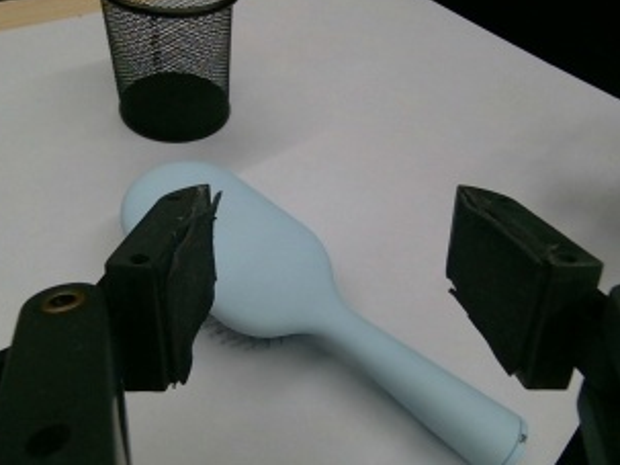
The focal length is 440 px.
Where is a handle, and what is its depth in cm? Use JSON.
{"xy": [477, 427], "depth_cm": 18.9}
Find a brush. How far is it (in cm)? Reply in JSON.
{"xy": [279, 300], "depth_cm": 20.7}
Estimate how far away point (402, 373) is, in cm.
20.0
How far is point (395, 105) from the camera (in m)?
0.40
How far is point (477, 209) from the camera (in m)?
0.09
